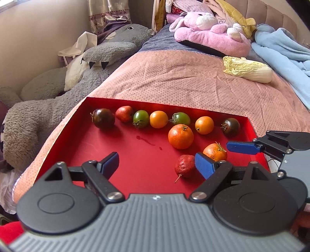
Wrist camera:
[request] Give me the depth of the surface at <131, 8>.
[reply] about 1324 millimeters
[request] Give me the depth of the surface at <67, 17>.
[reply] about 813 millimeters
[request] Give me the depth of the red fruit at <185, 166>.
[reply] about 177 millimeters
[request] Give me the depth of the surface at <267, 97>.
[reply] about 367 millimeters
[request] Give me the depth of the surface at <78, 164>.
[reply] about 189 millimeters
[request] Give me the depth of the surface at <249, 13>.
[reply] about 1169 millimeters
